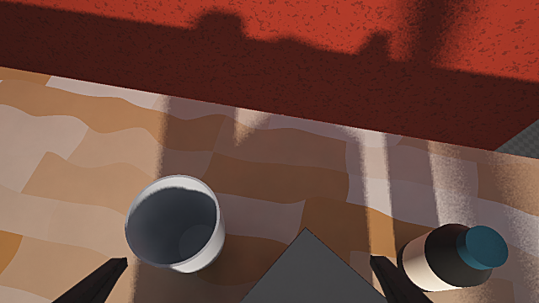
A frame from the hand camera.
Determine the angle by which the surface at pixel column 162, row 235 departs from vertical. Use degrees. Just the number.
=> 10
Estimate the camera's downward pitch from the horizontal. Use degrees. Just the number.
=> 63
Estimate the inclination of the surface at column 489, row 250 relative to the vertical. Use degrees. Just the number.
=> 90
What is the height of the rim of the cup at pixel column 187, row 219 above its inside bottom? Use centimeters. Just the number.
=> 10
